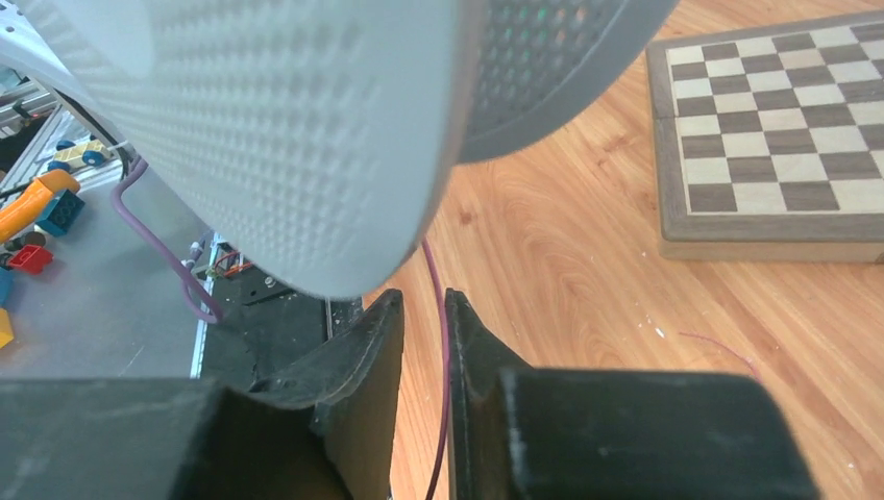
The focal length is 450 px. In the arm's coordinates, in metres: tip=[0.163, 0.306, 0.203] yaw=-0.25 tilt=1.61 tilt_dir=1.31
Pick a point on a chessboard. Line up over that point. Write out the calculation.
Chessboard: pixel (768, 93)
Going straight down, the gripper lands at: (503, 467)
Gap right in the image ≈ 0.270 m
Gap up in the image ≈ 0.281 m
Image right, in the arm's axes = (cos(yaw), sin(yaw)) = (cos(-0.25), sin(-0.25)) = (0.969, -0.247)
Image up, in the arm's axes = (-sin(yaw), cos(yaw)) = (0.247, 0.969)
Move = gap right · image right + gap up · image up = 0.270 · (0.969, -0.247) + 0.281 · (0.247, 0.969) = (0.331, 0.206) m
Goal = tip + move = (0.163, 0.306) + (0.331, 0.206) = (0.494, 0.512) m
Distance to move = √(0.331² + 0.206²) = 0.390 m
Lined up already (within 0.02 m)? 0.390 ≥ 0.02, so no
